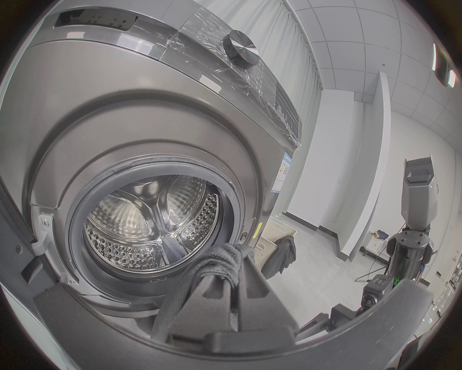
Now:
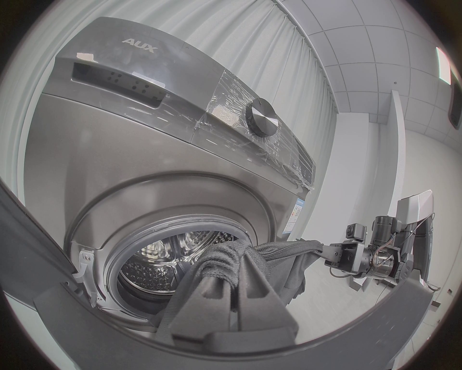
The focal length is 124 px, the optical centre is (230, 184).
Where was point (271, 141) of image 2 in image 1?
[252, 76]
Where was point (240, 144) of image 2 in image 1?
[218, 69]
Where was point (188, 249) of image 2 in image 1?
[172, 224]
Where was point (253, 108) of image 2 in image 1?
[232, 39]
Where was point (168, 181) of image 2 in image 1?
[131, 106]
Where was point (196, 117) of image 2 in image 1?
[167, 36]
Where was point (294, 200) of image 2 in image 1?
[281, 154]
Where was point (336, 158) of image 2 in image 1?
[320, 133]
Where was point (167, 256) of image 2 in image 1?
[151, 233]
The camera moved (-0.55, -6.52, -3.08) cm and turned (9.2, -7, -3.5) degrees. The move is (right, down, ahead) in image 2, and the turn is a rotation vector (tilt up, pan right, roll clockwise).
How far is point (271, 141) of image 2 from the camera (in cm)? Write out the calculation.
In image 1: (252, 76)
Lens distortion: too large to triangulate
Estimated depth ≈ 20.5 cm
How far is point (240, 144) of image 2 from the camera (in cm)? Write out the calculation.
In image 1: (218, 69)
Lens distortion: too large to triangulate
Estimated depth ≈ 17.6 cm
